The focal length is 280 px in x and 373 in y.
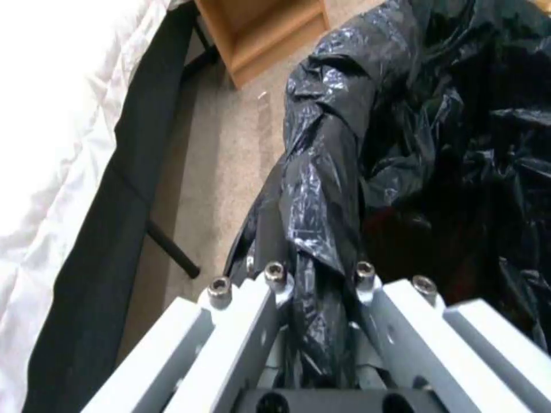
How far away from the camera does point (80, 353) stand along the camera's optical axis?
0.363 meters

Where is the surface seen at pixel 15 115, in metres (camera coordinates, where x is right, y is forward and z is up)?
(-0.284, 0.306, 0.074)

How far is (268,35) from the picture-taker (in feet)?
3.468

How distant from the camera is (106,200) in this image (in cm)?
47.5

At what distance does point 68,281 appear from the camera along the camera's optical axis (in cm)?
37.4

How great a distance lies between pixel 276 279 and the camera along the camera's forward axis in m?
0.093

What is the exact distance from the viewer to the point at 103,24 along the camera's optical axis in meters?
0.514

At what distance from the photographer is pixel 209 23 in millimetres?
979

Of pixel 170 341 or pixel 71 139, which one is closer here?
pixel 170 341

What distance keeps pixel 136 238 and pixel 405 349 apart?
0.533m

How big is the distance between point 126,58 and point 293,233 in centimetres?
62.4

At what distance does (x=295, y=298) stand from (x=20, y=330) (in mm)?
316

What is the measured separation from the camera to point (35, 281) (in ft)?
0.973

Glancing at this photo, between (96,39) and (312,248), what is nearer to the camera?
(312,248)

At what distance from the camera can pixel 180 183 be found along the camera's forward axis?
37.57 inches

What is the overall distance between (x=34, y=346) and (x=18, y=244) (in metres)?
0.080

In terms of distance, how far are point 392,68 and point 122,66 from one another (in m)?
0.581

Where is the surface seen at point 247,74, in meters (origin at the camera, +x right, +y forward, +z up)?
(-0.104, 1.092, 0.383)

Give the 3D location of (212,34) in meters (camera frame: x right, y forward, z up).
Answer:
(-0.220, 0.995, 0.457)

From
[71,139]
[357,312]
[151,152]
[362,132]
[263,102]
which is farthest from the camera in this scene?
[263,102]

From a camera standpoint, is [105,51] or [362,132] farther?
[105,51]

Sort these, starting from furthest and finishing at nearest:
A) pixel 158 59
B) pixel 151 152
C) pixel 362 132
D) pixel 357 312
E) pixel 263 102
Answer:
1. pixel 263 102
2. pixel 158 59
3. pixel 151 152
4. pixel 362 132
5. pixel 357 312

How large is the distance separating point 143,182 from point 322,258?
0.570 m
